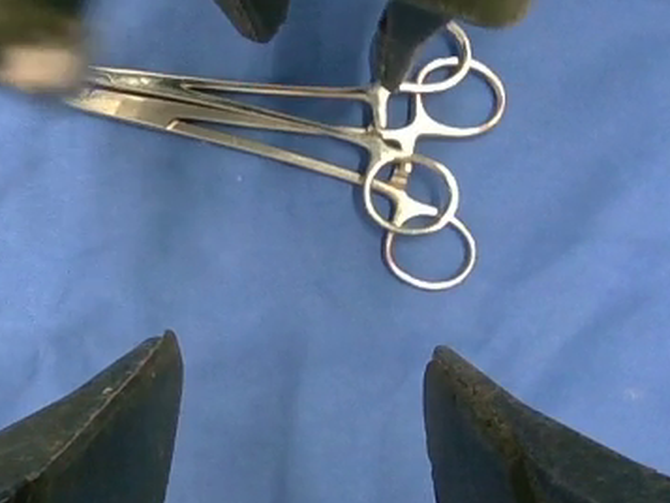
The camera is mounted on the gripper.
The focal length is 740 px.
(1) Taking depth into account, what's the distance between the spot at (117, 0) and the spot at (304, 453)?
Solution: About 14 centimeters.
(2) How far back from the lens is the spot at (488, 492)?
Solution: That's 10 centimeters.
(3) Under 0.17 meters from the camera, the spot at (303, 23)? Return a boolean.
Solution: False
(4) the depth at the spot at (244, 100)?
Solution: The depth is 21 centimeters.
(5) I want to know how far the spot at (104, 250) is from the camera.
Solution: Around 21 centimeters.
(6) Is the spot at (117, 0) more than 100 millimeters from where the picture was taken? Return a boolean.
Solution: True
